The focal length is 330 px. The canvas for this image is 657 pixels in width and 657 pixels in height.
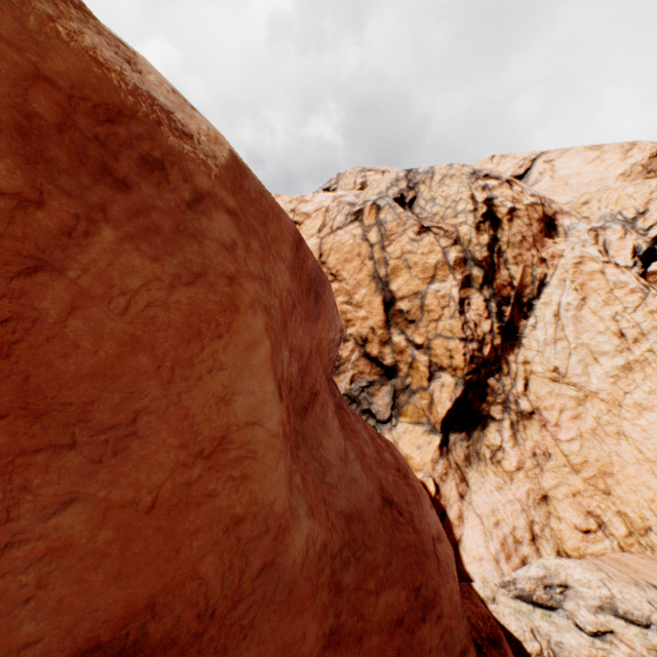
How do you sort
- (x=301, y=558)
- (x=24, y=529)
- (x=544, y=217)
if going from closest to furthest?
(x=24, y=529), (x=301, y=558), (x=544, y=217)

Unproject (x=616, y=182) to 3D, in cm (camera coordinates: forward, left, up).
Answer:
(4538, -3977, 2021)

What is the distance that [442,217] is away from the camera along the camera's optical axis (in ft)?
69.1

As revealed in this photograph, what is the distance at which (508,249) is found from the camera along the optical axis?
20.9 m

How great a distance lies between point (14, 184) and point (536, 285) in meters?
24.8

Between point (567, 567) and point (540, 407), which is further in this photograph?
point (540, 407)

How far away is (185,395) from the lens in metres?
1.60

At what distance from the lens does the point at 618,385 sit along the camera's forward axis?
63.1ft

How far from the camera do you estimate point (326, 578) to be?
2600 millimetres

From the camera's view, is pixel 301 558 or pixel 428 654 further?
pixel 428 654

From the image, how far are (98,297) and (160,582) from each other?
1.35 meters

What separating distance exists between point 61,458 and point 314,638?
225 cm

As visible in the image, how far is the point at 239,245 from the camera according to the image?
82.1 inches

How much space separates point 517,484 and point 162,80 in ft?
71.2

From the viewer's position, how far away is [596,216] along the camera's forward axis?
966 inches

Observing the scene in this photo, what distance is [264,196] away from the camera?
9.52ft

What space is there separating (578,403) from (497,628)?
43.1 feet

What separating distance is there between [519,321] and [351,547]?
21.7 metres

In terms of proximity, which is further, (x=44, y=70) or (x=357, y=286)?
(x=357, y=286)

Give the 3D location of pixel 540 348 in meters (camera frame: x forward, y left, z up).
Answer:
(20.25, -13.07, -1.23)

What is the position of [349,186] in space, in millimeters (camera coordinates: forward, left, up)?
(67062, -4296, 29025)

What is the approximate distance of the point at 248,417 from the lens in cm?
193

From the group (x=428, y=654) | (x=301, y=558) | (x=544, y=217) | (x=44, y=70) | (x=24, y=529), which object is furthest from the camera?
(x=544, y=217)
